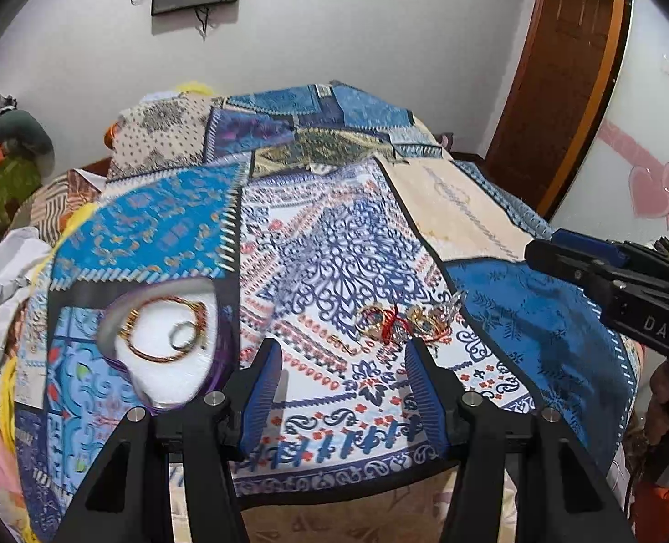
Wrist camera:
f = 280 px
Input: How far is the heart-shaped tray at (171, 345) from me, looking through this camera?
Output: roughly 0.153 meters
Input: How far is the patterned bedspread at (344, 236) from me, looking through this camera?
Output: roughly 0.209 meters
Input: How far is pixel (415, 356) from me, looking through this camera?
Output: roughly 0.103 meters
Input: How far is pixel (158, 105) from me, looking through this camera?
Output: roughly 0.438 meters
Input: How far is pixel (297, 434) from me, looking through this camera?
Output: roughly 0.109 meters
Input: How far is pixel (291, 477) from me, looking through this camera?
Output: roughly 0.092 meters
